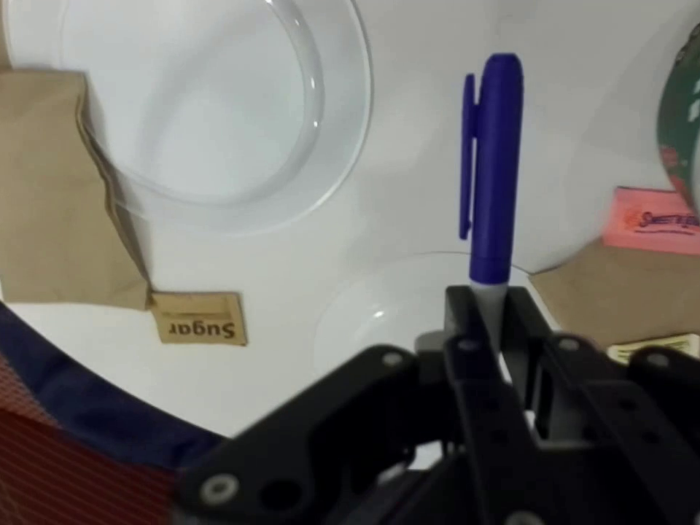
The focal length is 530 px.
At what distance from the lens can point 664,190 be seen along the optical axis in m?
0.28

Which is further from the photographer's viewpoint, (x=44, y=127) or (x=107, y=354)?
(x=107, y=354)

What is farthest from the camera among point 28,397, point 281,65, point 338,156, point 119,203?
point 28,397

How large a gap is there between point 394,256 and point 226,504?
25.7 cm

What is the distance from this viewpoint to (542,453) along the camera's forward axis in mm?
89

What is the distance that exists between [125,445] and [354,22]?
2.118ft

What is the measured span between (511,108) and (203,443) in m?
0.64

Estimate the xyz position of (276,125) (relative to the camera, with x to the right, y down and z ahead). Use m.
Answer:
(-0.040, -0.075, 0.296)

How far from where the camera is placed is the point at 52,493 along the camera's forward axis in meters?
0.82

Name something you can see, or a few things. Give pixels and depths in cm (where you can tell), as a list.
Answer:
- marker (497, 168): 14.6 cm
- mug (683, 124): 19.7 cm
- clear plate (231, 109)
- pink packet (660, 219): 29.1 cm

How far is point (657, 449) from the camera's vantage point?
8.2 centimetres

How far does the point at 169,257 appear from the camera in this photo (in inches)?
14.10

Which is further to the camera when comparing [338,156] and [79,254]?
[79,254]

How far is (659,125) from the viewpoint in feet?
0.74

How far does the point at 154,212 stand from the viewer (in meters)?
0.34

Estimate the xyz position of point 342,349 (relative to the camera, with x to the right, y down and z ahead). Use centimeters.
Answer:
(-0.5, 6.2, 38.1)

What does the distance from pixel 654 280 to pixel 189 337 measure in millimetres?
313

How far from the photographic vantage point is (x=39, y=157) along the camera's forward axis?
12.64 inches
